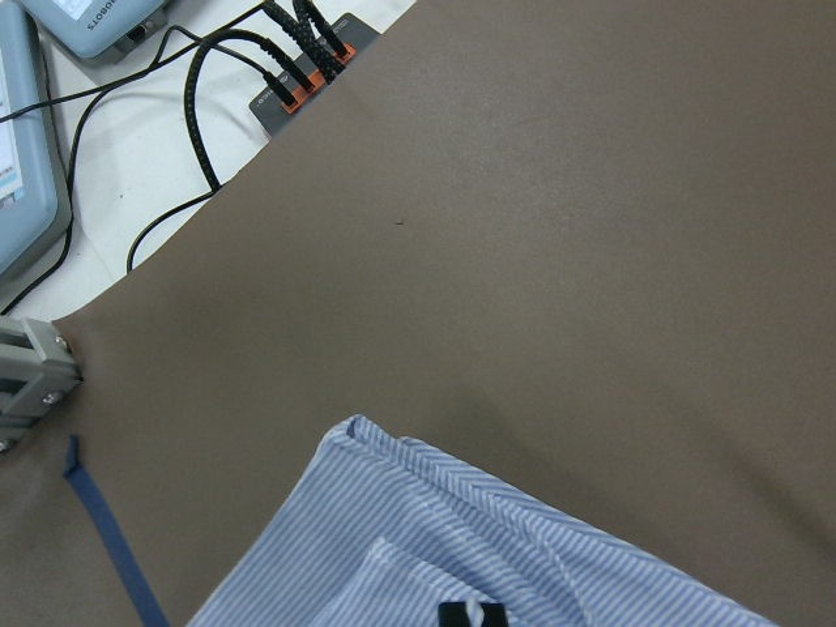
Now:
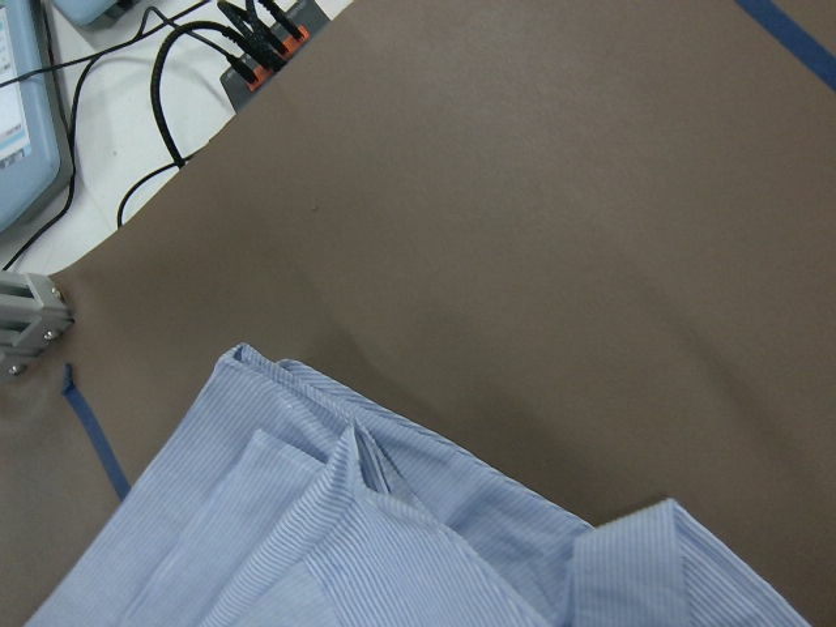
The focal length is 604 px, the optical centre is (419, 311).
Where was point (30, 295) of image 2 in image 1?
[29, 346]
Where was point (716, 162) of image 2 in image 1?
out of view
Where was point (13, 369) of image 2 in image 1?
[1, 445]
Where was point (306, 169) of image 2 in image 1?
[386, 177]
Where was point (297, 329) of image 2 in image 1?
[384, 375]
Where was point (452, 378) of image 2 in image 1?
[608, 426]
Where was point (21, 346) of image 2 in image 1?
[13, 414]
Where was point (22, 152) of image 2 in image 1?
[13, 196]
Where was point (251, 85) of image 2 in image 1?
[289, 107]
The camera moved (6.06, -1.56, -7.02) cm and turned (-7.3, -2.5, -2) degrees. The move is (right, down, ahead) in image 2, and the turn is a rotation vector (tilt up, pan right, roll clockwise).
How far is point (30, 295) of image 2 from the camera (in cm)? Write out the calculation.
In image 1: (29, 346)
Lens distortion: small
With the camera's turn undone = (29, 346) rotated by (7.3, 2.5, 2) degrees = (65, 256)
Disparity in y = 256 − 295 = -39 px
Pixels from centre = 256 − 311 = -55 px
Depth = (focal length × move down − pixels from centre × move ahead) ÷ disparity = (604 × (-1.56) − (-55) × (-7.02)) ÷ (-39) = (-942.24 − 386.1) ÷ (-39) = -1328.34 ÷ (-39) = 34.1 cm
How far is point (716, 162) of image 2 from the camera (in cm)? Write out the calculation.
In image 1: out of view, so can't triangulate
Depth ≈ 26.2 cm
